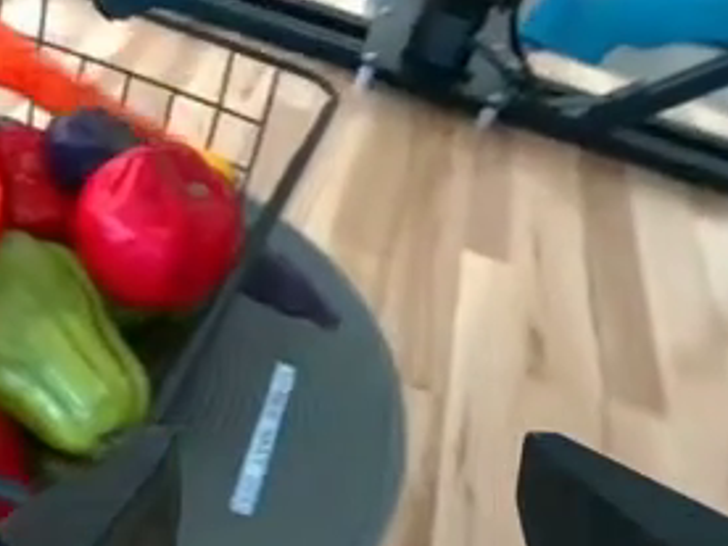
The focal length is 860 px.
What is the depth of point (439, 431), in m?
0.44
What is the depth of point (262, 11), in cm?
72.7
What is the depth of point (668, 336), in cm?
55.4
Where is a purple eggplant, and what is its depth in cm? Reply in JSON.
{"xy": [91, 133], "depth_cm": 36.3}
